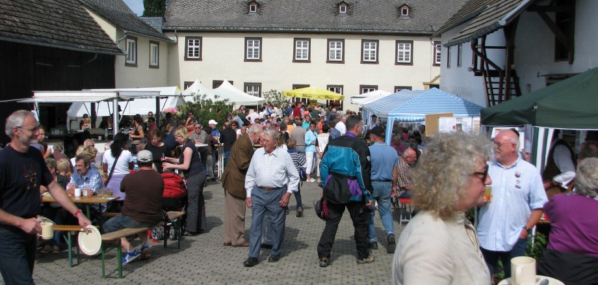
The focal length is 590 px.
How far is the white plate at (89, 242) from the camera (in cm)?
589.8
